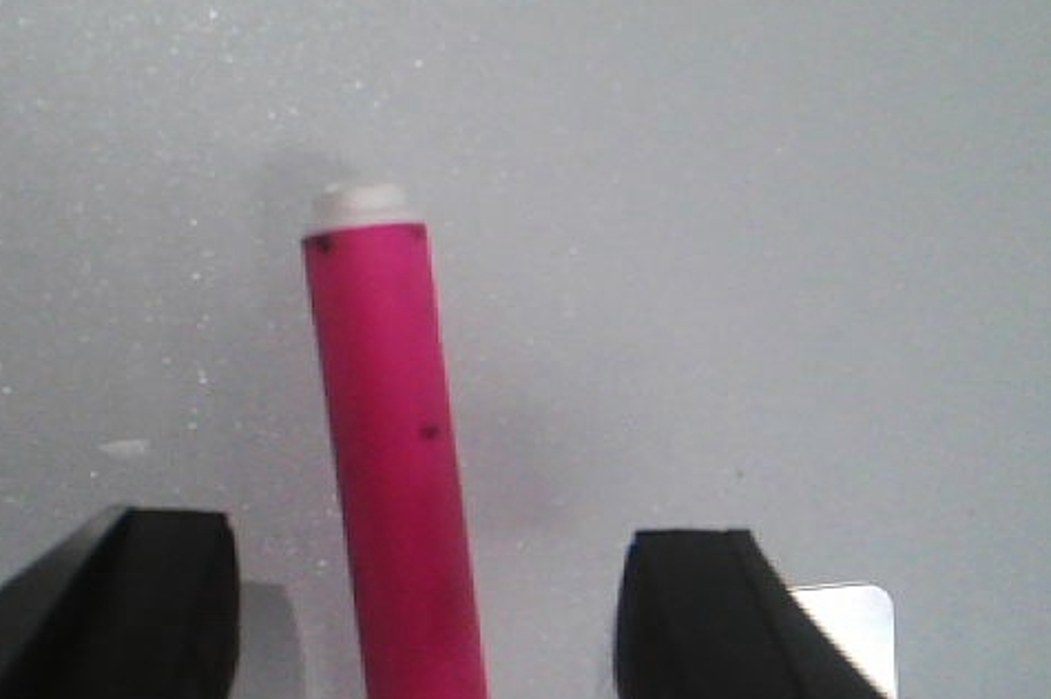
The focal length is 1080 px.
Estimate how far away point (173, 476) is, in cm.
14.4
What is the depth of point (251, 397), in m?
0.144
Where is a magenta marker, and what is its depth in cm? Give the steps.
Pixel: (368, 253)
Edge pixels: (352, 567), (468, 551)
Size in the image = √((468 - 352)² + (567 - 551)²) = 117 px
Real size ≈ 1.5 cm
Depth = focal length × real size / size in the image = 1080 × 1.5 / 117 = 13.8 cm
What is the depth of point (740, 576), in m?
0.103
